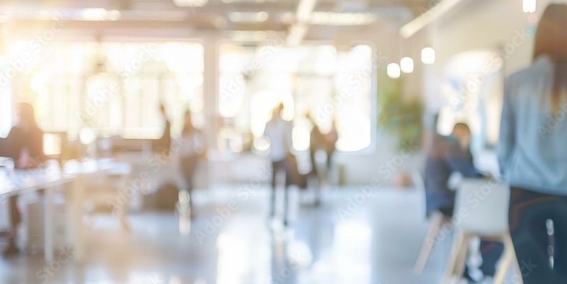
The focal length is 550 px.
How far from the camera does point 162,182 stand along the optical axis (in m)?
7.49

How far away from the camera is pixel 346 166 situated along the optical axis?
10.7 meters

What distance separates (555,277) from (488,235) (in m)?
1.15

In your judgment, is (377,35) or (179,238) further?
(377,35)

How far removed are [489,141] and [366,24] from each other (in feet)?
15.1

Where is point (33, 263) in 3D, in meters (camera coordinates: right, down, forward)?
(-2.05, 1.00, 4.60)

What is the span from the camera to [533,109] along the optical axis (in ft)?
8.21

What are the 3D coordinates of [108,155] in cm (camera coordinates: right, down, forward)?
(-222, 17, 708)

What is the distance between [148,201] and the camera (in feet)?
24.9

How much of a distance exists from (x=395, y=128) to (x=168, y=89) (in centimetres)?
425

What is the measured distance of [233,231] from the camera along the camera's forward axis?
613 centimetres

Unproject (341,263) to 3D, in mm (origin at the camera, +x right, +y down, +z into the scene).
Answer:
(490, 1020, 4625)

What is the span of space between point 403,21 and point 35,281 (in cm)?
733

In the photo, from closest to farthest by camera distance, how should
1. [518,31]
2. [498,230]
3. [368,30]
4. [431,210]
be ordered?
[498,230]
[431,210]
[518,31]
[368,30]

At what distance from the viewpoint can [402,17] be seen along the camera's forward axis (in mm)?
8403

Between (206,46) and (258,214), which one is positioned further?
(206,46)

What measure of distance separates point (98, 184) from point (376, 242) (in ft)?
9.97

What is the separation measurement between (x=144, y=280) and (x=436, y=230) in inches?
88.2

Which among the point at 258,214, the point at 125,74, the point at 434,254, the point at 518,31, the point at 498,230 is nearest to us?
the point at 498,230

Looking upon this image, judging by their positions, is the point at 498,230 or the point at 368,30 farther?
the point at 368,30

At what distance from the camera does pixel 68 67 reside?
848 centimetres

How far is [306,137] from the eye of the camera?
31.0 feet

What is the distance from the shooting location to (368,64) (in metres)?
10.9
